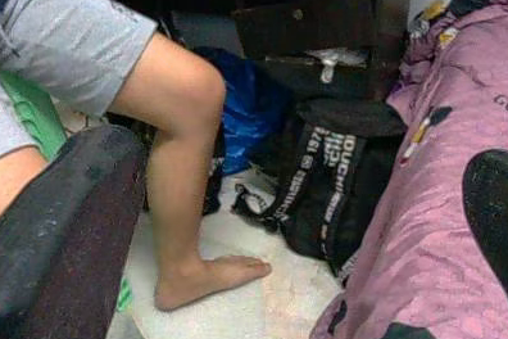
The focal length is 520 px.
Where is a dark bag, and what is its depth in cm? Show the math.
Position in the image: (340, 148)
Endpoints: (286, 241), (371, 102)
Size in the image = √((371 - 286)² + (241 - 102)²) = 163 px
Physical size ≈ 37.5 cm
Depth = focal length · physical size / size in the image = 520 · 37.5 / 163 = 119.6 cm
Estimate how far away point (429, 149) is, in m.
0.810
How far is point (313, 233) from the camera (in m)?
1.162
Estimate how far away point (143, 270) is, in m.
1.172
